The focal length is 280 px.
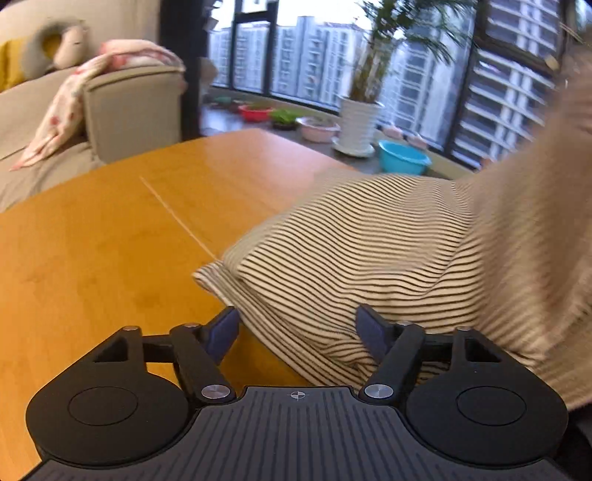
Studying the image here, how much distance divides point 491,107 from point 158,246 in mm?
2219

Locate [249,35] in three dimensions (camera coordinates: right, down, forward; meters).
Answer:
(-0.528, -2.408, 2.481)

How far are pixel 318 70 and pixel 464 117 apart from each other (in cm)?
142.8

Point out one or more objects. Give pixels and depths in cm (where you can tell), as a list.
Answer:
- orange wooden table (111, 259): 20.1 cm
- beige sofa (130, 107): 51.1 cm
- potted plant (357, 122): 171.5 cm
- pink-patterned cloth (74, 104)

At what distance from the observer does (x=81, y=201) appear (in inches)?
10.35

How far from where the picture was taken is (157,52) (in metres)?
0.59

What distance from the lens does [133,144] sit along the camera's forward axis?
571 millimetres

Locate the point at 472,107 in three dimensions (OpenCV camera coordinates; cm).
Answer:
(130.5, -101.9, 155.2)

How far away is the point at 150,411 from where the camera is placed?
0.162 ft

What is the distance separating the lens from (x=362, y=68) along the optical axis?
5.024 ft

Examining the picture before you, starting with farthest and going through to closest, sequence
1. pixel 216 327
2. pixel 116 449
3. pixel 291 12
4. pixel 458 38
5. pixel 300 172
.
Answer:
pixel 291 12, pixel 458 38, pixel 300 172, pixel 216 327, pixel 116 449

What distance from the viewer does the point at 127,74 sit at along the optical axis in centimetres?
47.3

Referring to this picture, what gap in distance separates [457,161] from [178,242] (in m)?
2.16

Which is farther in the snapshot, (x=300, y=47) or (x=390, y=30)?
(x=300, y=47)

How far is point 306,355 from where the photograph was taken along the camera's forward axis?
13.8 centimetres

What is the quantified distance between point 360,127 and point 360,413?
1927 millimetres

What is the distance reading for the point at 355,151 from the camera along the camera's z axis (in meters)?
1.87

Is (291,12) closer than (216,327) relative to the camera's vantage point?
No
